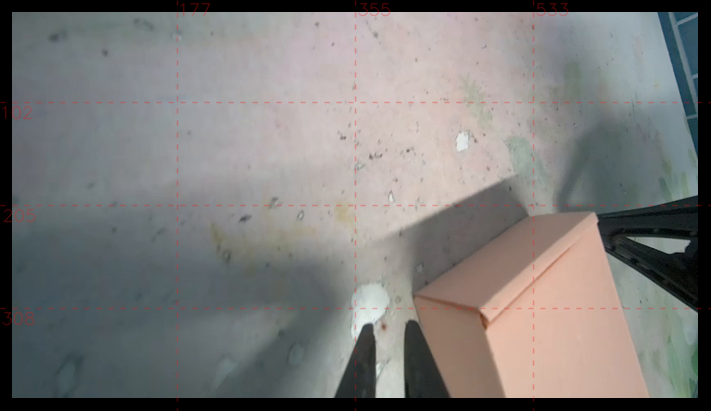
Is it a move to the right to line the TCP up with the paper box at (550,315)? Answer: Yes
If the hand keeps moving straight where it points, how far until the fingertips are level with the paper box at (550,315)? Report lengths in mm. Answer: 18
